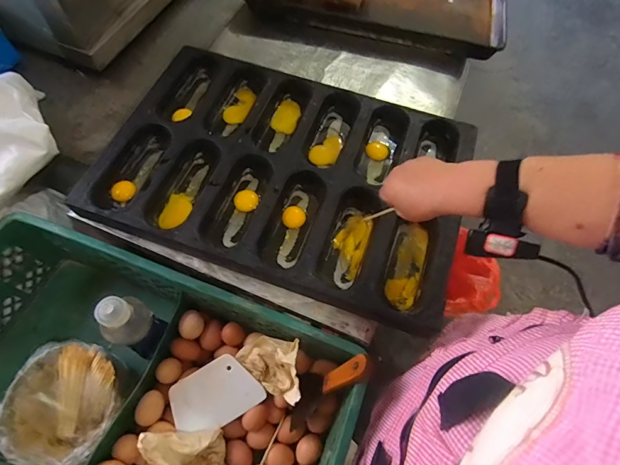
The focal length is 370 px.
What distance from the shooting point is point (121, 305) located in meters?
0.521

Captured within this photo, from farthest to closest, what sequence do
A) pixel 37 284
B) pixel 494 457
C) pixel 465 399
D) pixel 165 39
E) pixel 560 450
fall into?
pixel 165 39, pixel 37 284, pixel 465 399, pixel 494 457, pixel 560 450

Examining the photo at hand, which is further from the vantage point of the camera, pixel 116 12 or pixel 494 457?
pixel 116 12

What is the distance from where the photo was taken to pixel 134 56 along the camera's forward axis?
2.741ft

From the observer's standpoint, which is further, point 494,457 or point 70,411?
point 70,411

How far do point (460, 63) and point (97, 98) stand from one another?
80.4 centimetres

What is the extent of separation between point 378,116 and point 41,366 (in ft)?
2.374

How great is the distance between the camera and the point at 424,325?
527 millimetres

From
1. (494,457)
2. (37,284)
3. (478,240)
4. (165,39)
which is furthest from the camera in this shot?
(165,39)

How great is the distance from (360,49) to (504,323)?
2.383 ft

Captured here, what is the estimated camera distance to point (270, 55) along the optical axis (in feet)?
2.662

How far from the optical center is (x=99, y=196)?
61.3cm

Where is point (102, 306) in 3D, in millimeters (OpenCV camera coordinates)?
(-283, 101, 506)

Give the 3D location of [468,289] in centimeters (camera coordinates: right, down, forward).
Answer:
(46.6, 16.8, 109.4)

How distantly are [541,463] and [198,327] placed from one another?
1.784 ft

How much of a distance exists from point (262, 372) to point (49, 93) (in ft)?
2.370

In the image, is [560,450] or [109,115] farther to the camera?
[109,115]

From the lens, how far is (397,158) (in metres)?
0.664

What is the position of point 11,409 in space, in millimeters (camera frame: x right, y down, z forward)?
(-452, 268, 563)

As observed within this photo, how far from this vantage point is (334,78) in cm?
78.8

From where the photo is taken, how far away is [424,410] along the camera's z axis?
0.353 meters

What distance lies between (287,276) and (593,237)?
362 mm

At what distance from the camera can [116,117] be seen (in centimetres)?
75.4
